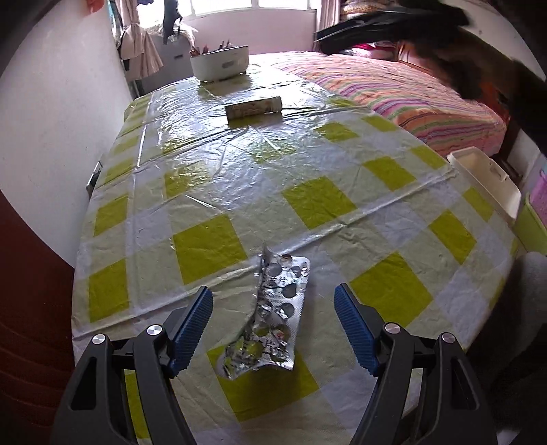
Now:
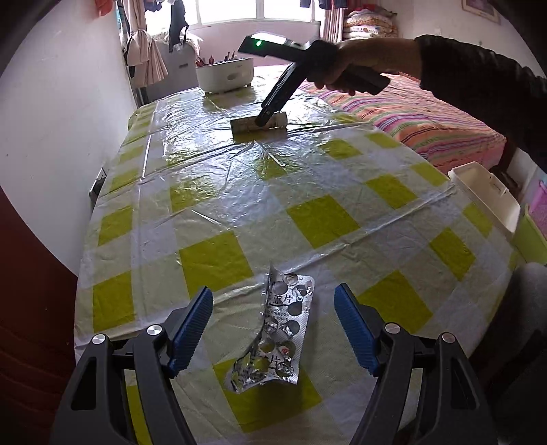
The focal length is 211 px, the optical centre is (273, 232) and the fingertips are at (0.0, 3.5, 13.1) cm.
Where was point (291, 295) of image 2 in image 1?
[286, 277]
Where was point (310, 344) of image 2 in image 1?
[305, 328]
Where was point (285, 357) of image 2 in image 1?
[279, 341]
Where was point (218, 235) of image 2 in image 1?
[212, 219]
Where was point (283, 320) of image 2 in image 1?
[277, 303]
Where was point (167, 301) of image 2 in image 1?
[161, 287]
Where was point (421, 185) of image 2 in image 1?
[420, 167]
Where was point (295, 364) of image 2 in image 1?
[290, 349]
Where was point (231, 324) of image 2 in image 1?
[225, 308]
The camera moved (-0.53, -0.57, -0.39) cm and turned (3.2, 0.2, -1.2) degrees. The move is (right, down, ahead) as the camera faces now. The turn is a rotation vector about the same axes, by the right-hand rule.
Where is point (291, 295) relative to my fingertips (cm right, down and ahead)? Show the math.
Match in image 1: (286, 277)
Lens distortion: small
Corrected for the turn = (286, 277) rotated by (-3.2, -0.2, 1.2) degrees = (284, 290)
Disparity in x = 284 - 291 = -7 px, too small to triangulate
Depth by eye ~ 14.7 cm
Right of the camera = (x - centre x) * depth / focal length = (291 - 273) * 14.7 / 211 = 1.3 cm
Down from the camera = (y - centre y) * depth / focal length = (295 - 232) * 14.7 / 211 = 4.4 cm
From the fingertips = (right, down, depth) - fingertips = (1.3, 4.4, 14.7) - (0.0, 3.5, 13.1) = (1.3, 0.9, 1.6) cm
Would closing now pinch that exact spot? maybe
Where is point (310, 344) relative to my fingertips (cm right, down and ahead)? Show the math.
Match in image 1: (305, 328)
Lens distortion: too large to triangulate
Depth by eye ~ 12.8 cm
Right of the camera ~ 2.5 cm
Down from the camera ~ 7.6 cm
From the fingertips = (right, down, depth) - fingertips = (2.5, 7.6, 12.8) - (0.0, 3.5, 13.1) = (2.5, 4.1, -0.3) cm
Would closing now pinch that exact spot? no
